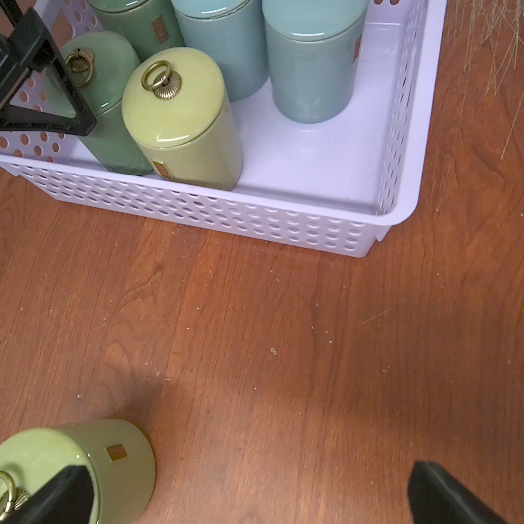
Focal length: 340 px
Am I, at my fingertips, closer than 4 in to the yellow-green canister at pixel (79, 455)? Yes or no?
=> no
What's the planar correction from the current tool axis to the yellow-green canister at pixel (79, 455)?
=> left 3.9 in / down 2.9 in
